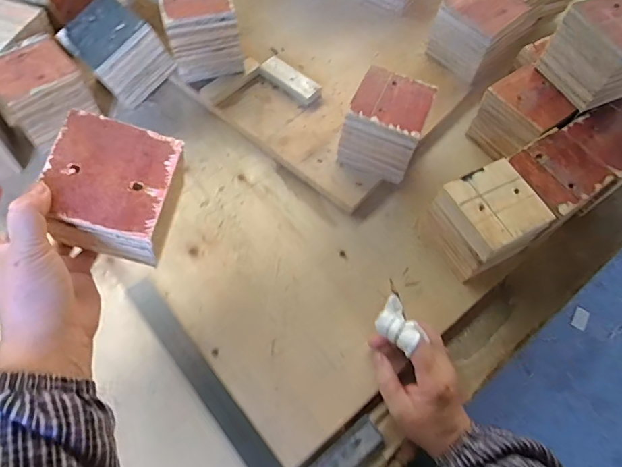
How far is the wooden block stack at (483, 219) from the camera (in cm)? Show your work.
Edges: (438, 249), (528, 185)
Actual size ≈ 12.9 cm
Size in the image = √((528 - 438)² + (249 - 185)²) = 110 px
Focal length ≈ 460 px
Depth = focal length × actual size / size in the image = 460 × 12.9 / 110 = 53.9 cm
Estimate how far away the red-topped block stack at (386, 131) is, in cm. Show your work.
Edges: (401, 75), (366, 172)
Actual size ≈ 12.8 cm
Size in the image = √((401 - 366)² + (172 - 75)²) = 103 px
Depth = focal length × actual size / size in the image = 460 × 12.8 / 103 = 57.2 cm
